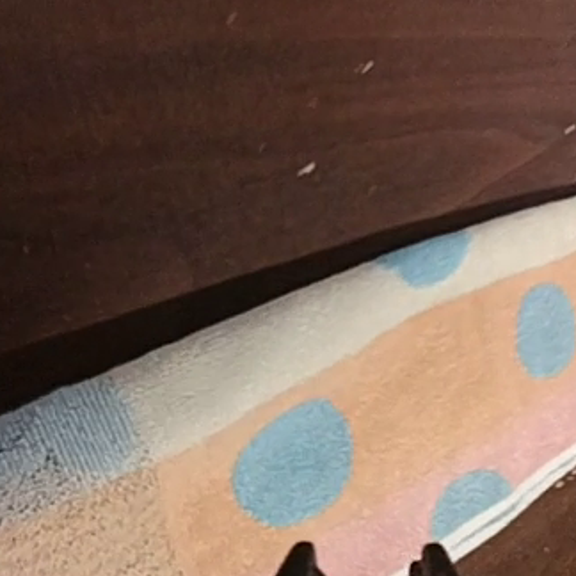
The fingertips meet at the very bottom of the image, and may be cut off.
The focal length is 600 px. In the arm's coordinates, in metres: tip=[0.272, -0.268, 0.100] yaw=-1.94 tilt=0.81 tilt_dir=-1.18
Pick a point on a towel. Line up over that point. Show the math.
Towel: at (384, 411)
Spot straight below the gripper: (196, 469)
Gap right in the picture ≈ 0.072 m
Gap up in the picture ≈ 0.010 m
Picture right, in the arm's axes = (cos(yaw), sin(yaw)) = (cos(-1.94), sin(-1.94)) = (-0.361, -0.933)
Picture up, in the arm's axes = (-sin(yaw), cos(yaw)) = (0.933, -0.361)
Move = gap right * picture right + gap up * picture up = 0.072 * (-0.361, -0.933) + 0.010 * (0.933, -0.361) = (-0.017, -0.071) m
Goal = tip + move = (0.272, -0.268) + (-0.017, -0.071) = (0.255, -0.339) m
Length of the move = sqrt((-0.017)^2 + (-0.071)^2) = 0.073 m
Lined up before moving (within 0.02 m)? 0.073 >= 0.02, so no
